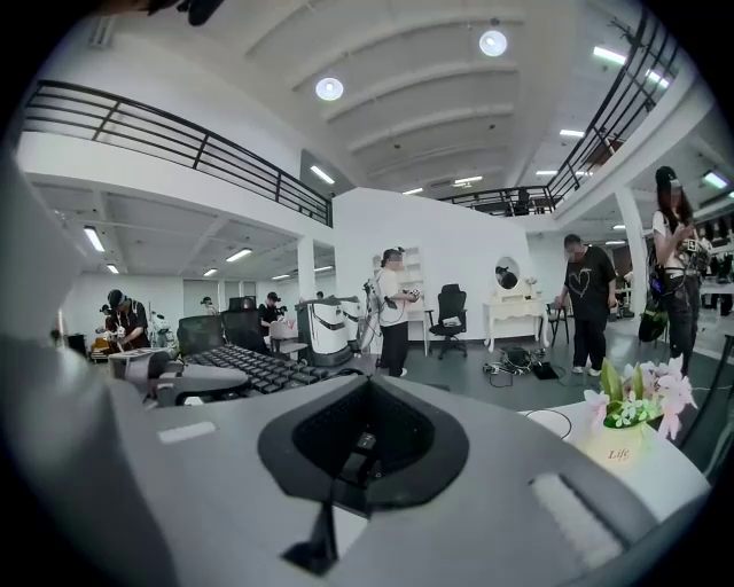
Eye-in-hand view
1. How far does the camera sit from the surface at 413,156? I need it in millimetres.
The surface at 413,156 sits about 4870 millimetres away.
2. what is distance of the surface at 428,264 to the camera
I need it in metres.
Maybe 3.001 metres.
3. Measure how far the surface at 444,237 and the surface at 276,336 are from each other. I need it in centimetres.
~311.8 centimetres
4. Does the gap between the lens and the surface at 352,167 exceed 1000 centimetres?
No
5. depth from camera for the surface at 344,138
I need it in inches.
Maybe 167.9 inches.
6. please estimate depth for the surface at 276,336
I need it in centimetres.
209.8 centimetres from the camera.
